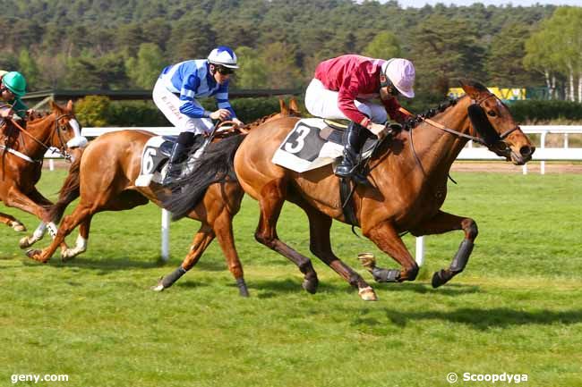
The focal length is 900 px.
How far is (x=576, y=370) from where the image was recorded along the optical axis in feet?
14.3

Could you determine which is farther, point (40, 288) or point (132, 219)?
point (132, 219)

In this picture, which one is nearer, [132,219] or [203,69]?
[203,69]

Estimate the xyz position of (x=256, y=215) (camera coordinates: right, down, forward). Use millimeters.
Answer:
(-424, 275, 11016)

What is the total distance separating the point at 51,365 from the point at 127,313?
123 centimetres

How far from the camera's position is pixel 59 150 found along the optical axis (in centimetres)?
820

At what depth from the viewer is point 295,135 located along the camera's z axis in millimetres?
5891

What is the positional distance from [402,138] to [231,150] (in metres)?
1.36

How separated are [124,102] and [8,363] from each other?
87.9 feet

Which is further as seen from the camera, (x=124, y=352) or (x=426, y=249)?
(x=426, y=249)

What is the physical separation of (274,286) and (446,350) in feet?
6.90

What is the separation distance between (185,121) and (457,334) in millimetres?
2724

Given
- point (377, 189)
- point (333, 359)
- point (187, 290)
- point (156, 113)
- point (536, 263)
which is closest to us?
point (333, 359)

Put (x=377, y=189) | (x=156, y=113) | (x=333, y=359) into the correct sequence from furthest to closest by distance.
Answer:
(x=156, y=113) → (x=377, y=189) → (x=333, y=359)

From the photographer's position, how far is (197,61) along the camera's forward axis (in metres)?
6.48

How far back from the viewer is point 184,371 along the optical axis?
173 inches

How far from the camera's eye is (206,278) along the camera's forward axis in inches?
273

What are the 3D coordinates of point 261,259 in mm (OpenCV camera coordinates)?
(-261, 595, 8039)

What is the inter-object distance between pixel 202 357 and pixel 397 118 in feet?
7.25

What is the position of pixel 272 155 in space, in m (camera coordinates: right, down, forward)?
(-0.12, -0.26, 5.95)

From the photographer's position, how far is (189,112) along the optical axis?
21.3 feet

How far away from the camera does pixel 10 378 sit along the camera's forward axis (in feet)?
13.8

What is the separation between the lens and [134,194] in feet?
23.7
